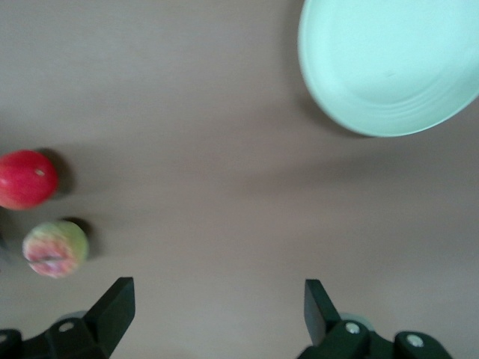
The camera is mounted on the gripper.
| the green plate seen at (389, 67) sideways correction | 7.4 in right |
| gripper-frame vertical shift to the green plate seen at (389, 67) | 6.8 in up |
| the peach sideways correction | 9.4 in left |
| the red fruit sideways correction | 9.8 in left |
